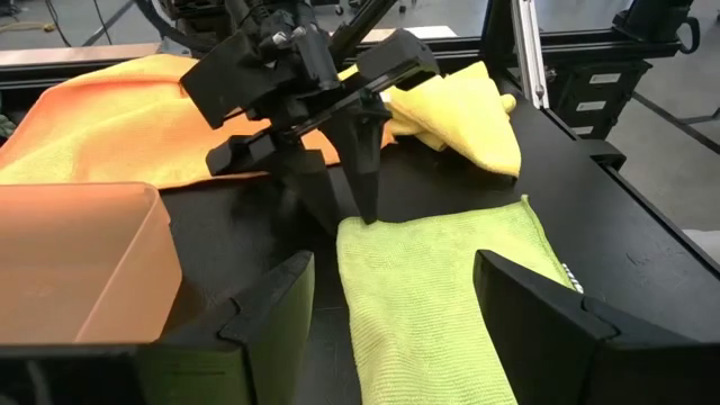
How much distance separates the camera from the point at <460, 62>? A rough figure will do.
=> 48 centimetres
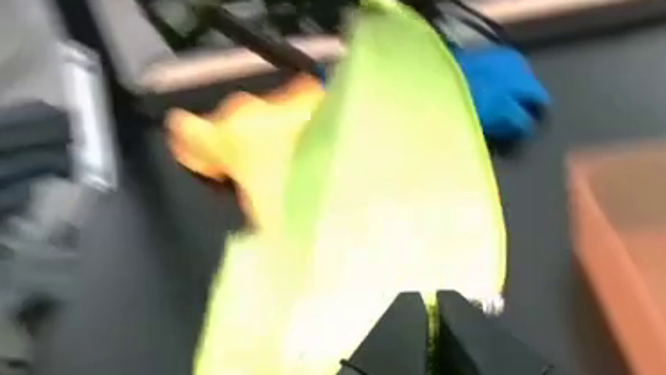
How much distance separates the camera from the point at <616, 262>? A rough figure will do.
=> 30 centimetres
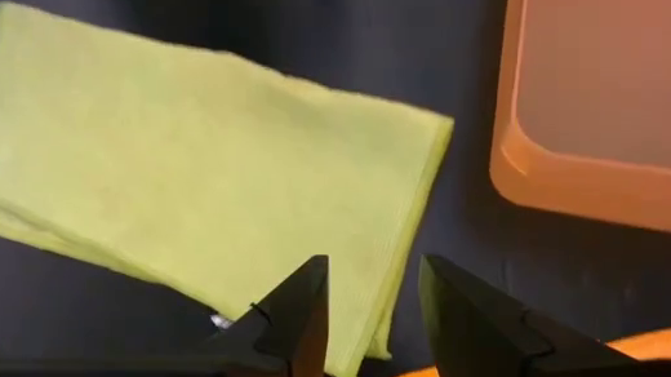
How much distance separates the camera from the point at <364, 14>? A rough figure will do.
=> 28 centimetres
